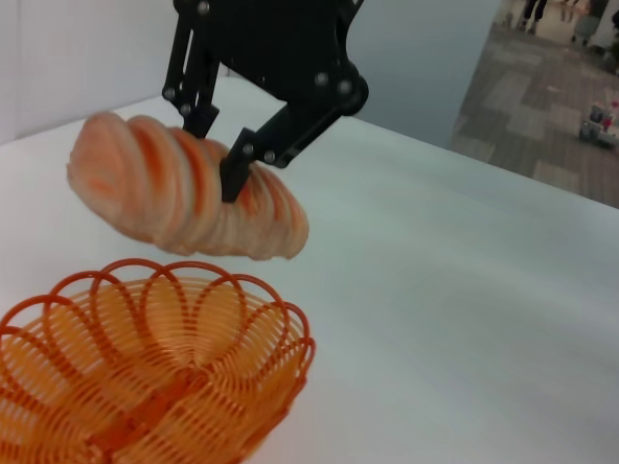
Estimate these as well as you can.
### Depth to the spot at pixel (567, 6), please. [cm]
~630.3cm

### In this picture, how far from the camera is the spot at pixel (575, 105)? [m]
~4.500m

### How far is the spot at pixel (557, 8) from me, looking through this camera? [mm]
~6377mm

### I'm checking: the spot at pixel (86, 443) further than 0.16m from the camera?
Yes

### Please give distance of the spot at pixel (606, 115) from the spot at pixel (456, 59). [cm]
~343.2cm

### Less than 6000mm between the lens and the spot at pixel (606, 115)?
Yes

